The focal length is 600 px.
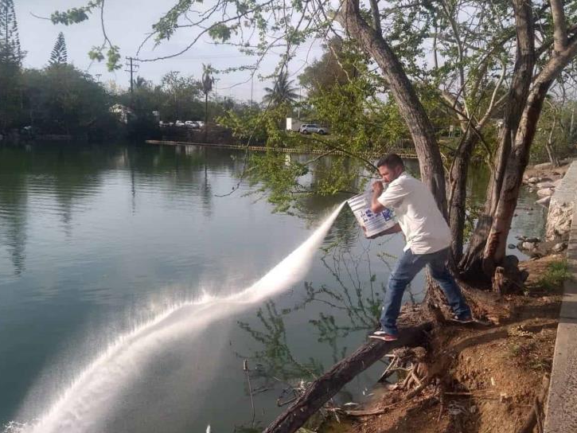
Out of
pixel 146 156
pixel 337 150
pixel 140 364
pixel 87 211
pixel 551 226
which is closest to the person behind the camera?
pixel 140 364

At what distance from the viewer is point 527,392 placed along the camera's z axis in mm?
4606

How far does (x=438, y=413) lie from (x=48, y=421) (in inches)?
155

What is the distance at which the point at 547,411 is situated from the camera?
3860 millimetres

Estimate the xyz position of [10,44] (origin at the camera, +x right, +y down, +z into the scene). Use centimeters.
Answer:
(-3211, -1983, 6900)

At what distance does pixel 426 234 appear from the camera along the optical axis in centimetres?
522

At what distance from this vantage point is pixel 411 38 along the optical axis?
9043 mm

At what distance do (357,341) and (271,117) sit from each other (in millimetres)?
3385

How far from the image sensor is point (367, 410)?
584 centimetres

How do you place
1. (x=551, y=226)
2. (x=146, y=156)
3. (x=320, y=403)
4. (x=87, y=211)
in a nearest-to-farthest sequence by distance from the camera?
(x=320, y=403) < (x=551, y=226) < (x=87, y=211) < (x=146, y=156)

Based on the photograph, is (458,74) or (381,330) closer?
(381,330)

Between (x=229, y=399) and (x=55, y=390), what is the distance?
2.06 meters

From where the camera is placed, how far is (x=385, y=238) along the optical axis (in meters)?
14.8

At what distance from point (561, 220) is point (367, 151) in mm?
6098

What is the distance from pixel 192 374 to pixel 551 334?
4072mm

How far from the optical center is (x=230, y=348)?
8.02 m

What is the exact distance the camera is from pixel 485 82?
30.0 ft

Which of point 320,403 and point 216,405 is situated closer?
point 320,403

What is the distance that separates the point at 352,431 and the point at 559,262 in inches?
155

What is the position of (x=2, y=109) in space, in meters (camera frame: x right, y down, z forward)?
(-31.20, -11.69, 65.19)

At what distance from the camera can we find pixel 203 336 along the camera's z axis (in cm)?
839

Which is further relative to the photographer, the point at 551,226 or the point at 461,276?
the point at 551,226

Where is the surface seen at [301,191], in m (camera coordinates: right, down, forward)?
(0.21, -0.41, 9.68)
